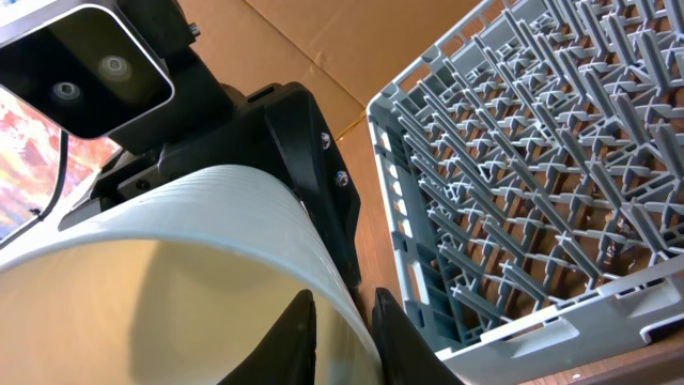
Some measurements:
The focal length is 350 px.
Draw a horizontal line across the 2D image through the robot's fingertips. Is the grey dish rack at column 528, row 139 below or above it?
above
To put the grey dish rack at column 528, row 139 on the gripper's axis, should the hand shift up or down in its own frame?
down
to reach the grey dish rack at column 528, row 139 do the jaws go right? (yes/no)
yes
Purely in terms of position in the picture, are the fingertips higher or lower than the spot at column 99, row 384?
higher
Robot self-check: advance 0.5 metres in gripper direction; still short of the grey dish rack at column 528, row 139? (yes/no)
no
